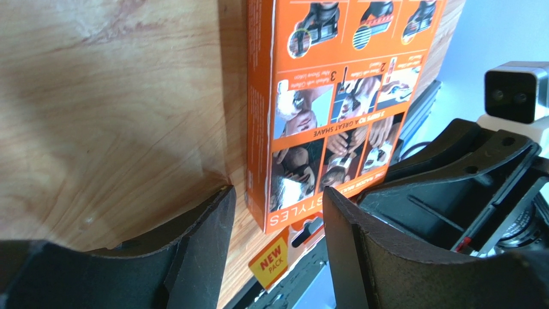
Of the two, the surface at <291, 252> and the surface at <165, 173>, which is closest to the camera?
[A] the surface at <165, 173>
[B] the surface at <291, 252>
A

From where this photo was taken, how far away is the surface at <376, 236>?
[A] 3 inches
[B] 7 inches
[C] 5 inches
A

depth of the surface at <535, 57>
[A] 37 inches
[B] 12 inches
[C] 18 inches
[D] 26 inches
C

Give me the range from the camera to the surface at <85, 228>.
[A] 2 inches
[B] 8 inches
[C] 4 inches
C

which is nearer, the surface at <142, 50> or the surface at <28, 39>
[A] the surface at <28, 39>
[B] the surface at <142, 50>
A

